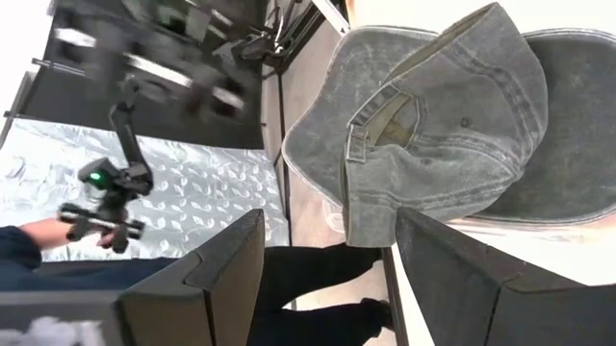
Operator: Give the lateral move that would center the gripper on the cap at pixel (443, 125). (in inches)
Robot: Maybe 3.0 in right.
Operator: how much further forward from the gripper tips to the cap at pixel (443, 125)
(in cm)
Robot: About 10.0 cm along the axis.
